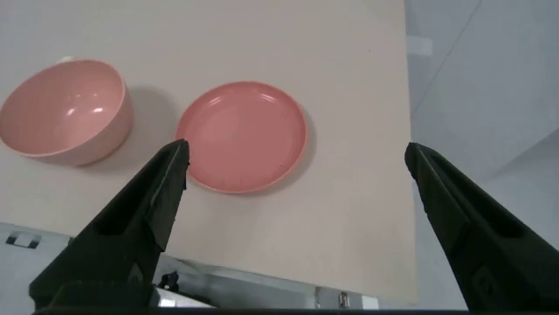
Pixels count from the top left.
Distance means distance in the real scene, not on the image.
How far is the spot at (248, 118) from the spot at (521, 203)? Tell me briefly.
approx 1.186 m
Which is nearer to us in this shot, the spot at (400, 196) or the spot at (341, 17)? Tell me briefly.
The spot at (400, 196), by the look of it.
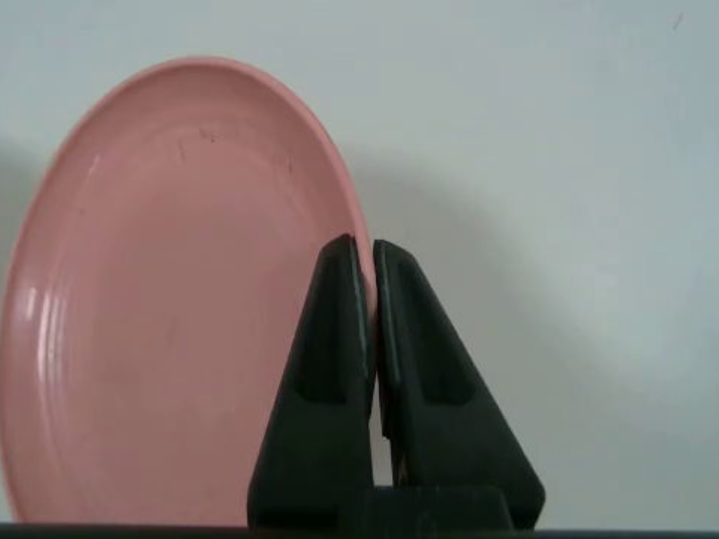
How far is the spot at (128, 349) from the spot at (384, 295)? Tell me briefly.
approx 0.120 m
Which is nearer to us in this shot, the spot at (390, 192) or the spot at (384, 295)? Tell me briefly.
The spot at (384, 295), by the look of it.
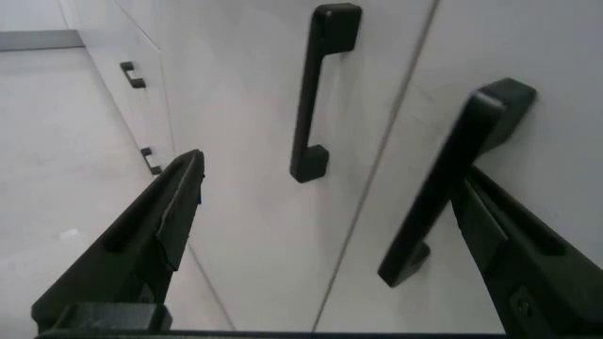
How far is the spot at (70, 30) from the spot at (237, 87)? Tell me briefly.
approx 1.765 m
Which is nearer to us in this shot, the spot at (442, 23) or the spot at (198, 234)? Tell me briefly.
The spot at (442, 23), by the look of it.
